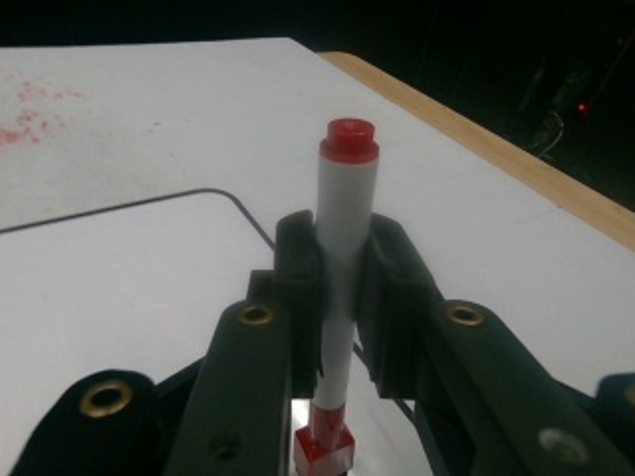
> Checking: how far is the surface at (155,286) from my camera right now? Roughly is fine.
I'd estimate 0.20 m.
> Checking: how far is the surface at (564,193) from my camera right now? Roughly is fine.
I'd estimate 0.37 m.
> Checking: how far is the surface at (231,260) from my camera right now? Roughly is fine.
I'd estimate 0.22 m.
